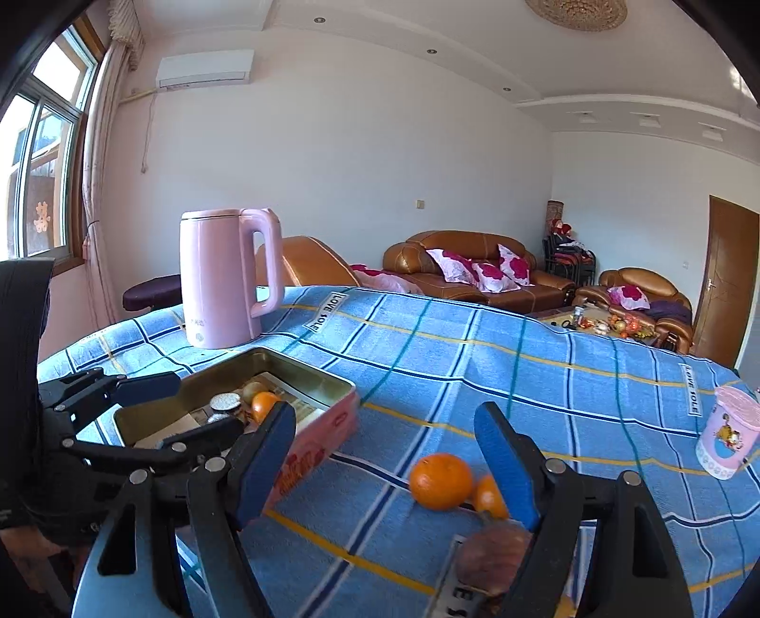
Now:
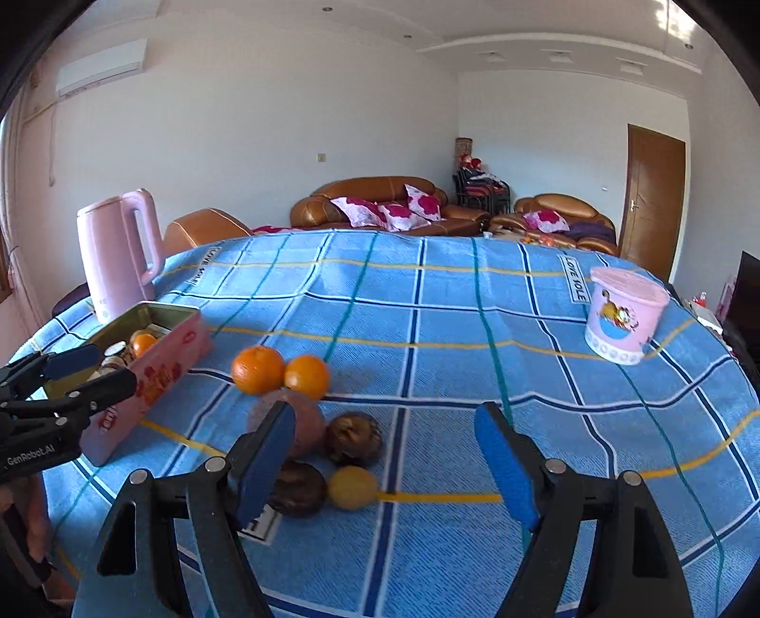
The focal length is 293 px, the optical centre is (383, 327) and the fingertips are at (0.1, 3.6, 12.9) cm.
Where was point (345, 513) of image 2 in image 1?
out of view
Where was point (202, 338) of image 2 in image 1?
[352, 419]
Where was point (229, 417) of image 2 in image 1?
[405, 533]
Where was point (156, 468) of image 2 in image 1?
[305, 586]
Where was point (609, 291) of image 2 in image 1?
[729, 415]
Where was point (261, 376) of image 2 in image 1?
[449, 491]
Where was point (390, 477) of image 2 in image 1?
[573, 595]
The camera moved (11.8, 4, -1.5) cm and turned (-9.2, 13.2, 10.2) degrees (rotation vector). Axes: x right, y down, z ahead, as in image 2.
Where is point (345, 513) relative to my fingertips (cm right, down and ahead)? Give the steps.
Match in image 1: out of view, so can't triangulate
Estimated depth: about 14.0 cm
Right of the camera: about -2.2 cm
Down from the camera: about 10.5 cm
From the fingertips = (right, down, depth) - fingertips = (-2.2, 10.5, 14.0) - (0.1, 3.6, 12.9) = (-2.3, 6.9, 1.1) cm
If I closed now, would that point be between the fingertips? no
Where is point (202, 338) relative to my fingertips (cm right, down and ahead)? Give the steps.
Match in image 1: (352, 419)
Lens distortion: too large to triangulate
Estimated depth: about 27.0 cm
Right of the camera: about -19.3 cm
Down from the camera: about 1.2 cm
From the fingertips = (right, down, depth) - fingertips = (-19.3, 1.2, 27.0) - (0.1, 3.6, 12.9) = (-19.4, -2.4, 14.1) cm
If I closed now, would that point be between the fingertips? no
